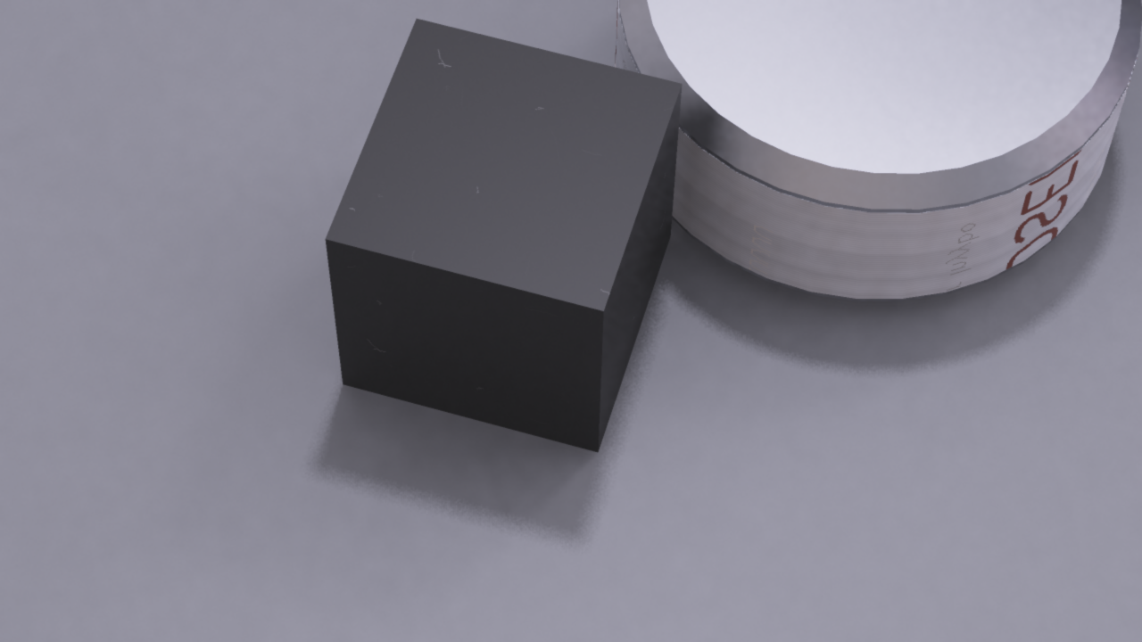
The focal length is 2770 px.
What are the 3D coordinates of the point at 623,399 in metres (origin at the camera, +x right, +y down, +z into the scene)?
(0.008, 0.013, 0.445)

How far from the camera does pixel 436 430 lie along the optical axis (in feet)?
1.449

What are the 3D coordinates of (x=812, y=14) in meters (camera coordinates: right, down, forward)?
(0.039, -0.049, 0.442)

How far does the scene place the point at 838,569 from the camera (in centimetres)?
42.9

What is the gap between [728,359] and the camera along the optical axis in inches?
17.67

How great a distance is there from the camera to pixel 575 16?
48.5 centimetres

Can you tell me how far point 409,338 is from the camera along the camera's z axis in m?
0.427

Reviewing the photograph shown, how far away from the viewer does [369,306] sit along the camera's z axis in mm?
422

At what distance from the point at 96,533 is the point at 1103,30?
0.583 ft

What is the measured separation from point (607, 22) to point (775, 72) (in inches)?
2.24

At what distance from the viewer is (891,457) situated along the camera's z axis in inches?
17.31

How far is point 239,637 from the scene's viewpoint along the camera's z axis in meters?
0.422

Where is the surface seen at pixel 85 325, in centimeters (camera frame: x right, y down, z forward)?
(-7.9, 0.1, 45.1)

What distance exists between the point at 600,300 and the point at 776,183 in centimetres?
4.1

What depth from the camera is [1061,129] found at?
43.2cm

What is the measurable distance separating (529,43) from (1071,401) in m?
0.113

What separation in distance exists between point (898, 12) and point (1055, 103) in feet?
0.096
